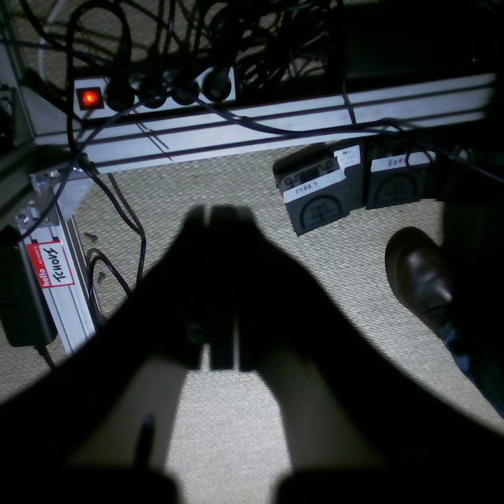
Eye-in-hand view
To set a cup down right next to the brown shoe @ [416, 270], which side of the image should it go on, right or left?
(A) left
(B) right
B
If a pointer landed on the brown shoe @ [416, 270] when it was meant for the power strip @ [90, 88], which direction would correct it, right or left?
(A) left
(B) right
A
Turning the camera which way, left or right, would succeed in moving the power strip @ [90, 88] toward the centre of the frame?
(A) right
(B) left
B
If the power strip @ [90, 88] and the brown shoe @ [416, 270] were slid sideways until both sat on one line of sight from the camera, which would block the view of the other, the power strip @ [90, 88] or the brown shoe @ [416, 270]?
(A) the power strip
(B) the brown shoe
A
